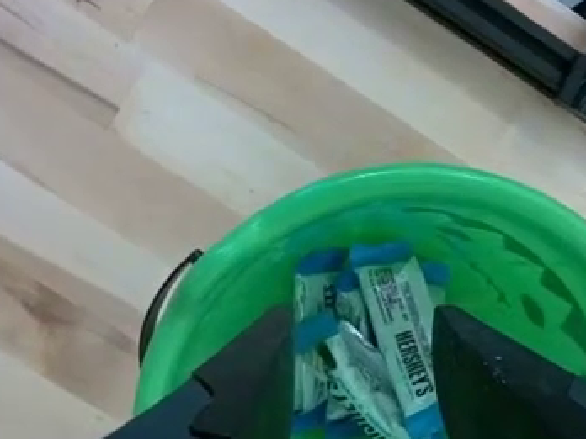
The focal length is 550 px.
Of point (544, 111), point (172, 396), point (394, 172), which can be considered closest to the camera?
point (172, 396)

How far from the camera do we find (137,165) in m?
0.293

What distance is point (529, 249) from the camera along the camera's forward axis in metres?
0.179

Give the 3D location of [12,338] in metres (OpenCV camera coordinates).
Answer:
(-0.150, 0.064, 0.299)

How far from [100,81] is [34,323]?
5.23 inches

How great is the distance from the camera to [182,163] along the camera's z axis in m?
0.292

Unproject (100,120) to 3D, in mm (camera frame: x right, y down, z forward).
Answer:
(-99, -51, 293)

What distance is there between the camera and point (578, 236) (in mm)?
154

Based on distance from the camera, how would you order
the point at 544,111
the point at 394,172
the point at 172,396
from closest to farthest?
the point at 172,396 < the point at 394,172 < the point at 544,111

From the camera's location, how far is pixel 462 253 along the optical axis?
0.244 meters

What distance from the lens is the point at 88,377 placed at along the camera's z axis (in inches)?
11.73

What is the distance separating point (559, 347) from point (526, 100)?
138mm

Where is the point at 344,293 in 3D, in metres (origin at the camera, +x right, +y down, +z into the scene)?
(0.025, 0.036, 0.265)

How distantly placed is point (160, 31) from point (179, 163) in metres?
0.068

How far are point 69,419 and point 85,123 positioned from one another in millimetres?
159

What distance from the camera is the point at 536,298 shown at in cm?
20.6

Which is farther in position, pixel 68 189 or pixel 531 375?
pixel 68 189

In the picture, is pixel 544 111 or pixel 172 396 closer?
pixel 172 396

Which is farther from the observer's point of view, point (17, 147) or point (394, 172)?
point (17, 147)

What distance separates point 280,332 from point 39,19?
10.49 inches

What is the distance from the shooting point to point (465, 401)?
8.5cm

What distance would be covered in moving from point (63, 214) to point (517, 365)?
0.269 m

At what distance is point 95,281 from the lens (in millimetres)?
296
